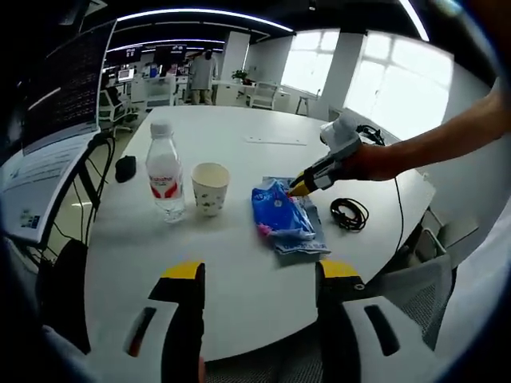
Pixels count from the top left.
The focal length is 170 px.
Prompt: Ignore everything else; how wide is the printed paper cup @ 211,188?
Options: 1.5 inches | 2.2 inches
Response: 2.2 inches

Prompt: Next: overall length of the printed paper cup @ 211,188.
Options: 2.3 inches | 3.8 inches
Response: 3.8 inches

Prompt: Compute the depth of the round white table @ 239,287 in camera coordinates.
Options: 17.7 inches | 8.5 inches
Response: 8.5 inches

Prompt: How far is the round white table @ 239,287 from the printed paper cup @ 211,188?
Options: 0.7 inches | 3.0 inches | 1.4 inches | 6.2 inches
Response: 6.2 inches

Prompt: Quick one: depth of the printed paper cup @ 211,188?
Options: 18.1 inches | 10.0 inches
Response: 10.0 inches

